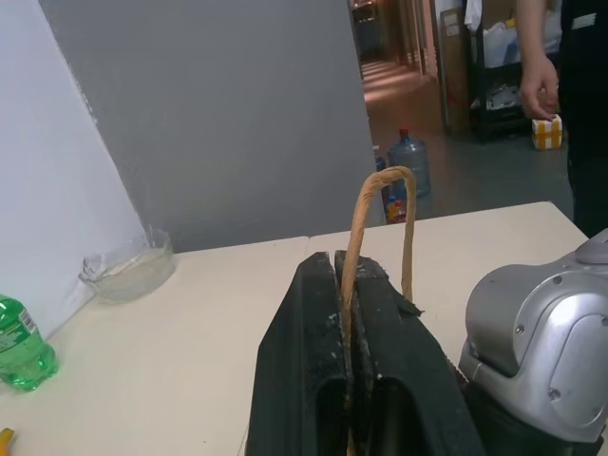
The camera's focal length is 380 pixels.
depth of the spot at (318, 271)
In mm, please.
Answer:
78 mm
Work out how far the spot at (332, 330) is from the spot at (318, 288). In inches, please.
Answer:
0.4 in
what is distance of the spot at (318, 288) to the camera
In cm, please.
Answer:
7.2 cm
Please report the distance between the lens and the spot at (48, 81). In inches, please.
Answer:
25.5 in
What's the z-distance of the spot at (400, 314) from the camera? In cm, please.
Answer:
6.9 cm
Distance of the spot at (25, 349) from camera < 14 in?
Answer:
no
